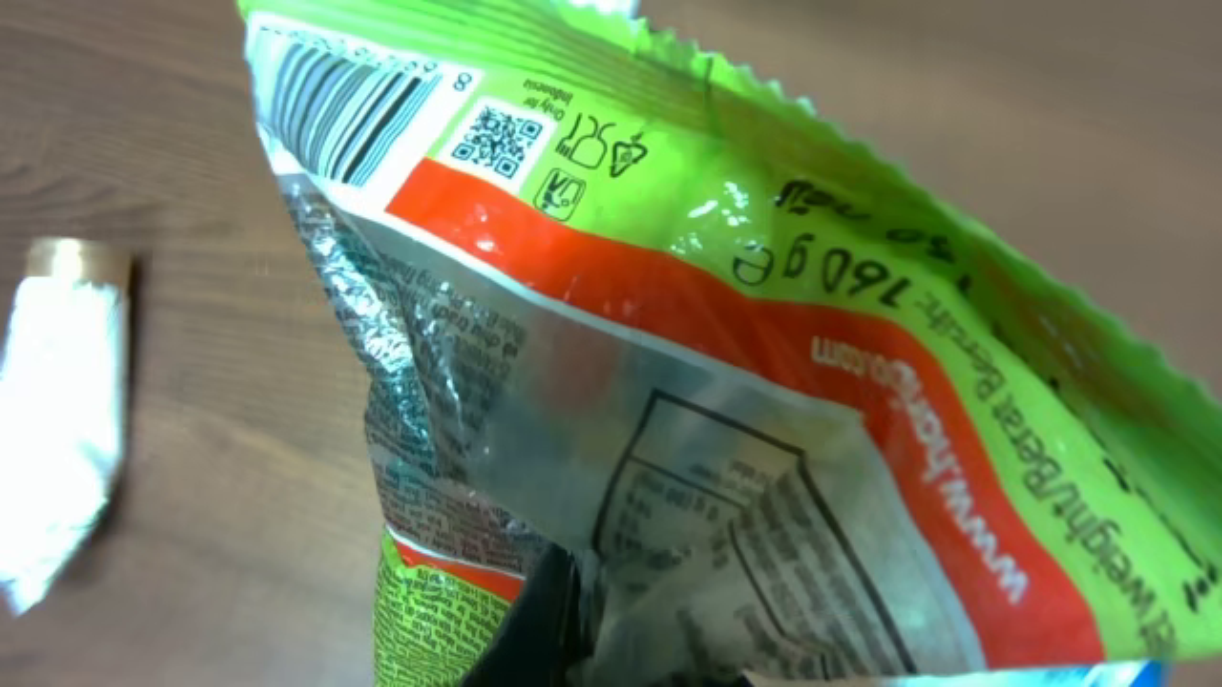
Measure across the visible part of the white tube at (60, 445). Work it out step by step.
Real size ≈ 19.1 cm
Opposite edges: (56, 574), (68, 239)
Size in pixels = √((68 - 56)² + (574 - 239)²) = 335 px
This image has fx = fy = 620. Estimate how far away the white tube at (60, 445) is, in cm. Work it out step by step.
Depth = focal length · real size / size in pixels = 620 · 19.1 / 335 = 35.3 cm
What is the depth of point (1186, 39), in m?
0.405
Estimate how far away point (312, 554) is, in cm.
37.8
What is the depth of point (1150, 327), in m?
0.386
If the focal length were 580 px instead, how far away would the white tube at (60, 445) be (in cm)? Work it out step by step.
Depth = focal length · real size / size in pixels = 580 · 19.1 / 335 = 33.1 cm
